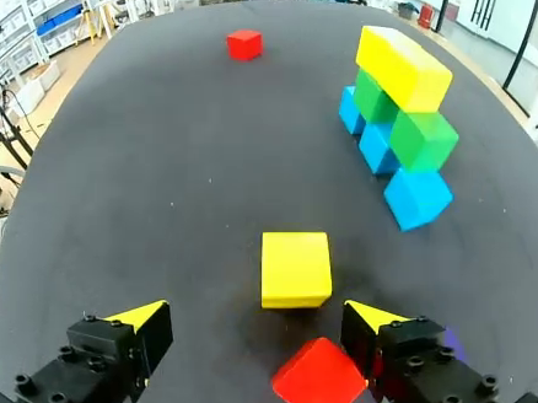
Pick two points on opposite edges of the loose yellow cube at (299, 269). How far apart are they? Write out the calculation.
Real size ≈ 3.0 cm
Edge pixels: (261, 271), (330, 269)
Size in pixels = √((330 − 261)² + (271 − 269)²) = 69 px
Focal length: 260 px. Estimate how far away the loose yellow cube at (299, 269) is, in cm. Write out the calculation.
Depth = focal length × real size / size in pixels = 260 × 3.0 / 69 = 11.3 cm
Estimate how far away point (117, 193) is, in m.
0.168
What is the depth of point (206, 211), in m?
0.159
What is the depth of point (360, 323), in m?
0.091
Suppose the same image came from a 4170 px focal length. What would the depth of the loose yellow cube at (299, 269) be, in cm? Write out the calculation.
Depth = focal length × real size / size in pixels = 4170 × 3.0 / 69 = 181.3 cm
